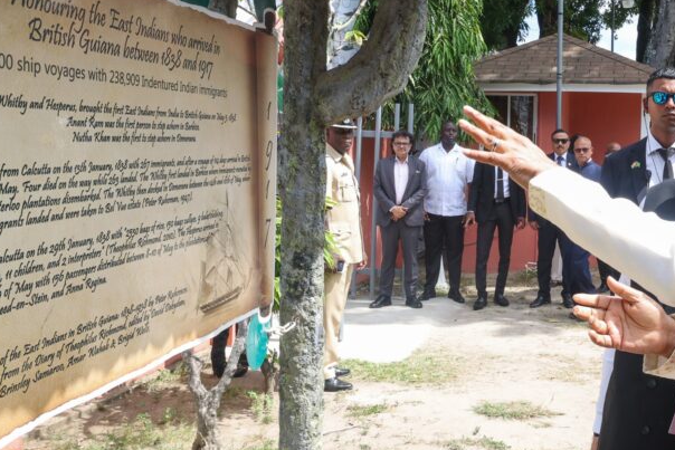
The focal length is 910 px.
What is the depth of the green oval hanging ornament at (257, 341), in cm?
295.9
